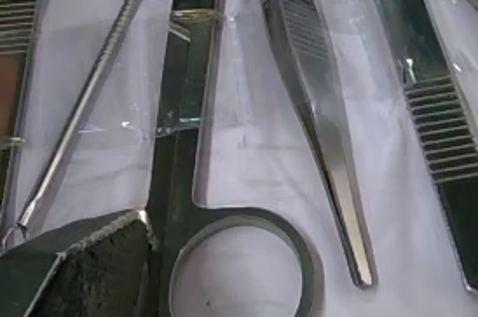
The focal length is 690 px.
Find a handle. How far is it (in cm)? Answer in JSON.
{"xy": [206, 223], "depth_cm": 10.6}
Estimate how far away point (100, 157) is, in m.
0.12
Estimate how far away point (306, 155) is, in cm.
11.4
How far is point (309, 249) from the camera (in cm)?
10.2
